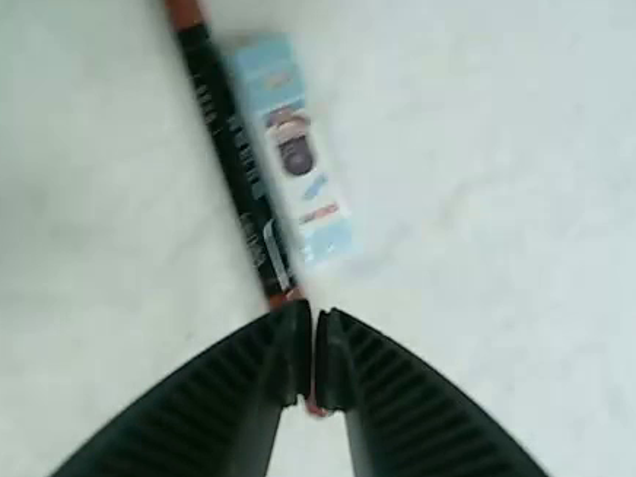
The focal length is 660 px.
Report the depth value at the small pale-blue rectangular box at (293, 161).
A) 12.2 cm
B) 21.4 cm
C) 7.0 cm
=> B
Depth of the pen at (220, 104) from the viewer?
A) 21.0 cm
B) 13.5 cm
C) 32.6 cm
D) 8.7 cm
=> A
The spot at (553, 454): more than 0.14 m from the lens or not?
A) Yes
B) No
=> A
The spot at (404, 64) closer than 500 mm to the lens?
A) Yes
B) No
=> A
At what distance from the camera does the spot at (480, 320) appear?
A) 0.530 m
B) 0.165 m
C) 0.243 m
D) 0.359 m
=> C
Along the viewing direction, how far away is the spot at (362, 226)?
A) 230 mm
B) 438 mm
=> A
